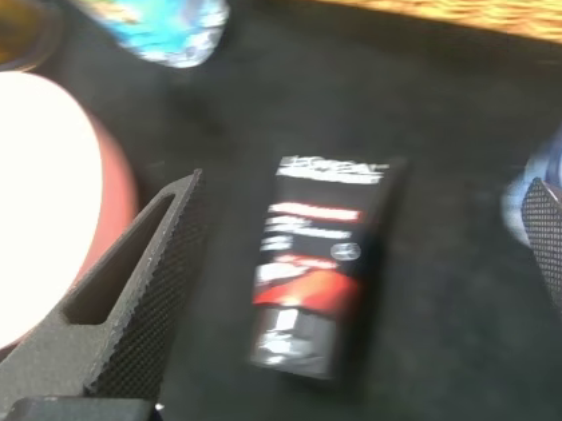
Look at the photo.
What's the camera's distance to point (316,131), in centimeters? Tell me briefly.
Along the camera's viewing axis, point (316,131) is 27.0 centimeters out.
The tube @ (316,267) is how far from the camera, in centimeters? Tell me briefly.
The tube @ (316,267) sits 21.8 centimeters from the camera.
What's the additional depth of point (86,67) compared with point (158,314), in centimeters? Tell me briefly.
The depth of point (86,67) exceeds that of point (158,314) by 24.3 centimeters.
